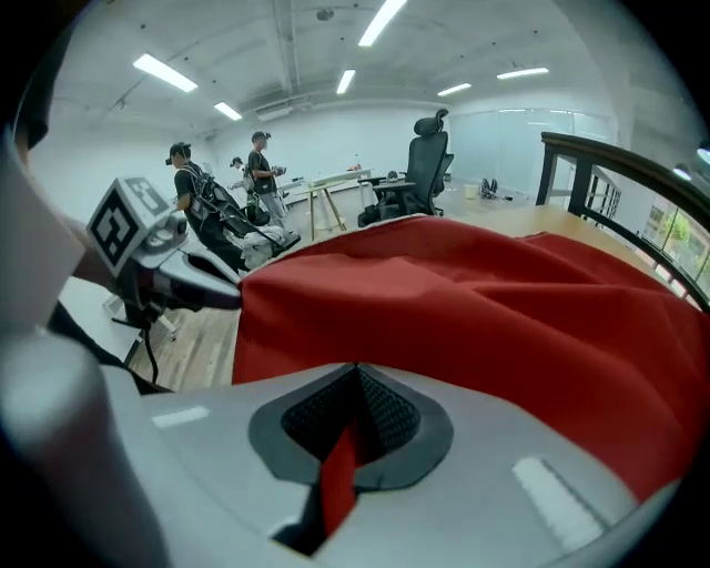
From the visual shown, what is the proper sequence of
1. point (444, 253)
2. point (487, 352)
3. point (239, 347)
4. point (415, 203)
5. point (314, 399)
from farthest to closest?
point (415, 203) → point (444, 253) → point (239, 347) → point (487, 352) → point (314, 399)

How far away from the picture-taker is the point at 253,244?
46.32 inches

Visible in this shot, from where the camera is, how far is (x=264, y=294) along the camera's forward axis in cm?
15.0

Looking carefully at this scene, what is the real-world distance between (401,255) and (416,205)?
0.924m

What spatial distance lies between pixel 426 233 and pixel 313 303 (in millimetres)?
152

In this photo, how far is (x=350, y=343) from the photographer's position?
0.419ft

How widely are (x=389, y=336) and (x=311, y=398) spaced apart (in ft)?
0.243

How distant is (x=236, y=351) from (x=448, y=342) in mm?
192

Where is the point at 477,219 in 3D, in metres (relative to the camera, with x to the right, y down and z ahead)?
(1.767, -0.932, 2.087)

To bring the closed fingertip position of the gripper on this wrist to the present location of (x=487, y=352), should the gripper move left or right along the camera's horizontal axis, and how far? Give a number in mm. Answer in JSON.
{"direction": "right", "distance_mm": 114}

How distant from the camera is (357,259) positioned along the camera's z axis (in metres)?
0.198

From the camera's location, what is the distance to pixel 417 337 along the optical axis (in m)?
0.122

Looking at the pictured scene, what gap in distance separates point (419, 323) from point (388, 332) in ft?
0.082

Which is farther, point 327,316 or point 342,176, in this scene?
point 342,176

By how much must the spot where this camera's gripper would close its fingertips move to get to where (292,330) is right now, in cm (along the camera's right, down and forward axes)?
(-5.1, -1.1, 3.3)

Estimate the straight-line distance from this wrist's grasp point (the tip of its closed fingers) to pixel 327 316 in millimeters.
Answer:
42

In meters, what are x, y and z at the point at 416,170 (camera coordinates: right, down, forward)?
(0.420, -0.802, 1.036)

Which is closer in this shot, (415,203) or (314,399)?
(314,399)

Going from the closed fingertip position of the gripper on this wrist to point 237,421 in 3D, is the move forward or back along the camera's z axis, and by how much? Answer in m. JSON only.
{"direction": "back", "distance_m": 0.064}

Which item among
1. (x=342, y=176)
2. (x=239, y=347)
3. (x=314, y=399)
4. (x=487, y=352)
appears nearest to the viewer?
(x=314, y=399)

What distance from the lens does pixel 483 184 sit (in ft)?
9.475

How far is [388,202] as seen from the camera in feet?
3.650

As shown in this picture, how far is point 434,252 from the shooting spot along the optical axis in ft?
0.612

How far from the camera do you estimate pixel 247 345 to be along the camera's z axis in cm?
13.9

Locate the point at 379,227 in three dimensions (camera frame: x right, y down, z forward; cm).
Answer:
(2.8, -6.8, 20.4)

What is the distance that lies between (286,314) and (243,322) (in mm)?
50

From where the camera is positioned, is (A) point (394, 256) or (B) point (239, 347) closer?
(B) point (239, 347)
